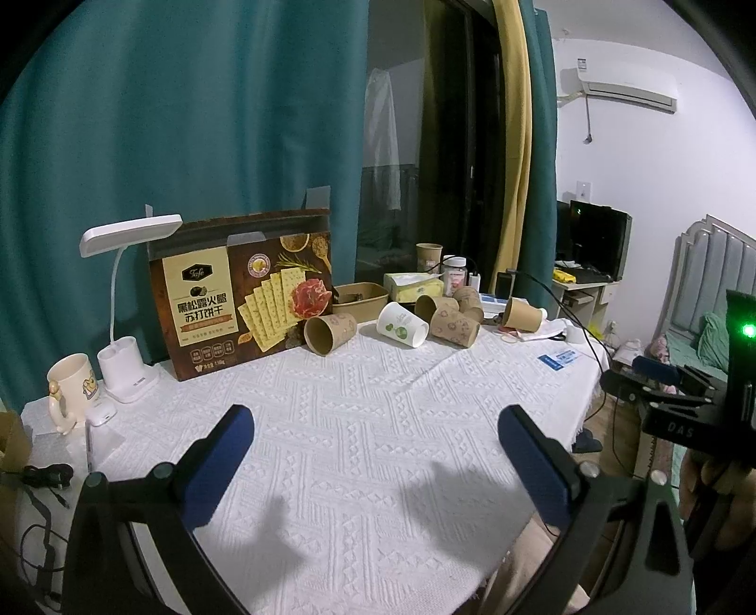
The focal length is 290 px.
Suppose someone at the camera is told the white desk lamp at (127, 376) is rightward of the brown cup at (329, 331). Were they told the truth?
No
Moving the white desk lamp at (127, 376) away from the photo's centre by pushing: which side is the pusher on, right or left?
Right
Would the cracker box at (237, 287) mostly fit inside a crop of the image's right half?
No
